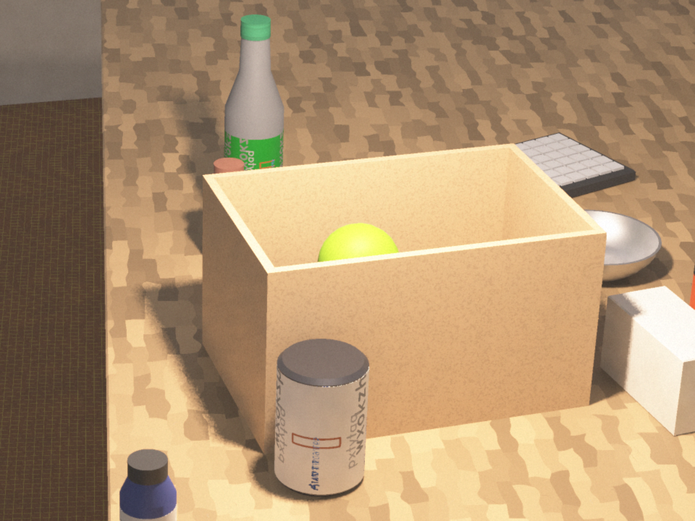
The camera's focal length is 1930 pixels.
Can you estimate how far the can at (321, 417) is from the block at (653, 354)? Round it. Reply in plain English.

That's roughly 1 ft.

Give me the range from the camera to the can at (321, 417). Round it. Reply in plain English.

The camera is 5 ft from the can at (321, 417).

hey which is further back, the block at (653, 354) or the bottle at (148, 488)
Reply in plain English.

The farther one is the block.

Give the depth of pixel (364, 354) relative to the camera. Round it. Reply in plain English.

It's 5 ft away.

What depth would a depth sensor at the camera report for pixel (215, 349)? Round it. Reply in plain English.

Its depth is about 6 ft.

